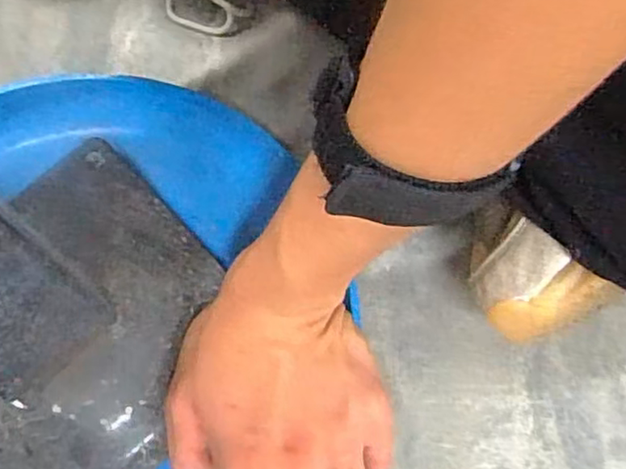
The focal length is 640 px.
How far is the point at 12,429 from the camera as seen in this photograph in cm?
29.4

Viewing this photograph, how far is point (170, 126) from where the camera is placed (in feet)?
1.225

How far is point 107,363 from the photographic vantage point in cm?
30.0

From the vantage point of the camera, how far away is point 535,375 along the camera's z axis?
333 mm

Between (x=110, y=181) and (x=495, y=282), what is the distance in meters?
0.210

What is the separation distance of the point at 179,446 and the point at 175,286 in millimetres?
81

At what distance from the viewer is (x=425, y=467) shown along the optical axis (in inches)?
12.50

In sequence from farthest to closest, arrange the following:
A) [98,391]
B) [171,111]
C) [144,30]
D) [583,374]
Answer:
[144,30] > [171,111] > [583,374] > [98,391]

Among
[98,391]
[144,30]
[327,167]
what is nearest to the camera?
[327,167]

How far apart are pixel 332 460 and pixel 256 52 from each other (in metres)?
0.254

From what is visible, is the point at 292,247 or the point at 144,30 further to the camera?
the point at 144,30

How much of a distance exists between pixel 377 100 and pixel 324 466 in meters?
0.164

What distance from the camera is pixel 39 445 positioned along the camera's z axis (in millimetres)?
293

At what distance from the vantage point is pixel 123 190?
349 millimetres

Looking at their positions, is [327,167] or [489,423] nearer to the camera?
[327,167]

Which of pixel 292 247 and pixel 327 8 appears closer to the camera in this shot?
pixel 292 247

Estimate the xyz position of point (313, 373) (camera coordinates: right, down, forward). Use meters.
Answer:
(0.000, 0.061, 0.280)

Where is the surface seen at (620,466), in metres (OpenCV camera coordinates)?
(0.153, 0.115, 0.318)

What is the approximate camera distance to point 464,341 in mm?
339

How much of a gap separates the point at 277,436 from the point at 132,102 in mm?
217

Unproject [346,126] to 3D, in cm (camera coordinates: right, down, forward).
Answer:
(1.0, -3.4, 20.4)

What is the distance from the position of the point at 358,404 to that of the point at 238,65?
0.748 feet

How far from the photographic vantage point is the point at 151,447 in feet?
0.972
